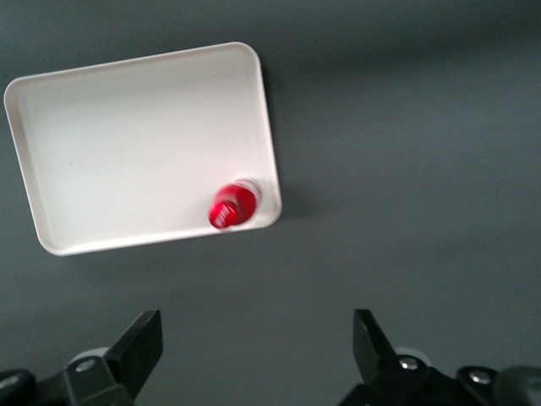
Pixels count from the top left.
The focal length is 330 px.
how much up/down does the arm need to go, in the gripper frame, to face the bottle straight on -> 0.028 metres up
can u tell if the bottle is left or right of gripper -> Left
left shift needed to align gripper with the tray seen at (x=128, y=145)? Write 1 for yes and 0 for no. -> 1
In the approach direction, what's the distance between the fingertips and the tray? -> 0.327 metres
Along the approach axis only, how far from the fingertips to the bottle? -> 0.211 metres
